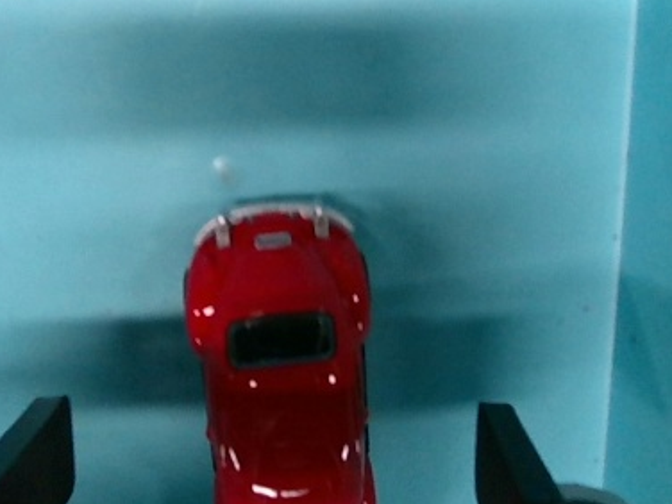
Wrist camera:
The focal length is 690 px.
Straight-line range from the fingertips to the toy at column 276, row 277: 4 centimetres.
